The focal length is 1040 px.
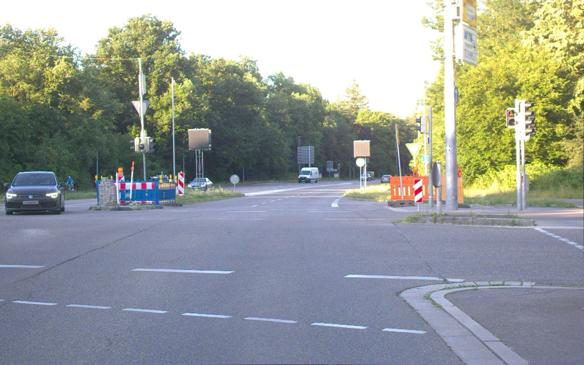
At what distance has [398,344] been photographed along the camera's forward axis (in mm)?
8609

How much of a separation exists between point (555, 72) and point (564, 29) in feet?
10.5

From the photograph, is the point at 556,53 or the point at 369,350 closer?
the point at 369,350

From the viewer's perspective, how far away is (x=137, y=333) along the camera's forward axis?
913 cm

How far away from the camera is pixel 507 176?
187 ft

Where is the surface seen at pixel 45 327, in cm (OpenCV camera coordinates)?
(-224, 135, 956)

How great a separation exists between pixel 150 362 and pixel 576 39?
59.1 m

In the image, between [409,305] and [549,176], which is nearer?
[409,305]

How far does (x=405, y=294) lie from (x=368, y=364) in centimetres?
391

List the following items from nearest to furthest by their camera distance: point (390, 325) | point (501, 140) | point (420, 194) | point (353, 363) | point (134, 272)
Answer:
point (353, 363) → point (390, 325) → point (134, 272) → point (420, 194) → point (501, 140)

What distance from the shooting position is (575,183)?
161ft

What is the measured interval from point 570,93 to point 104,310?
53711mm

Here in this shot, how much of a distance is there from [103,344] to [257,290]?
3.68 metres

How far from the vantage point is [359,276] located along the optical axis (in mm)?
13287

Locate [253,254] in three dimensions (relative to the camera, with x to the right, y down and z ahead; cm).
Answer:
(-57, 119, 1649)

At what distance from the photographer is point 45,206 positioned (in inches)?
1351

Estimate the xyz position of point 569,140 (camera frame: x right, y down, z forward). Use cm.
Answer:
(1608, -218, 6001)

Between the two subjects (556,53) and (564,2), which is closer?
(556,53)

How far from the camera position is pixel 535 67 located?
6223 centimetres

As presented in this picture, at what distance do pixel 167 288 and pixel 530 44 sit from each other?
6555cm

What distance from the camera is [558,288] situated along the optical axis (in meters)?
12.2

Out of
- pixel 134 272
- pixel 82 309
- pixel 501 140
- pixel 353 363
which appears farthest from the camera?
pixel 501 140

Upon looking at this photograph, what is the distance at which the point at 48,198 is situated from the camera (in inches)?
1334
